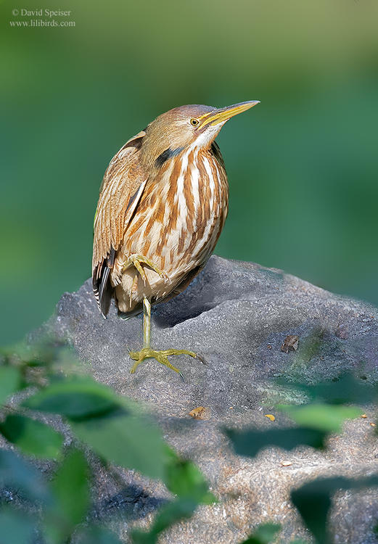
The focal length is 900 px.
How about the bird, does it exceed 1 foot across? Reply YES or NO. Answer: NO
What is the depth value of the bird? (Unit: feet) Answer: approximately 4.8 feet
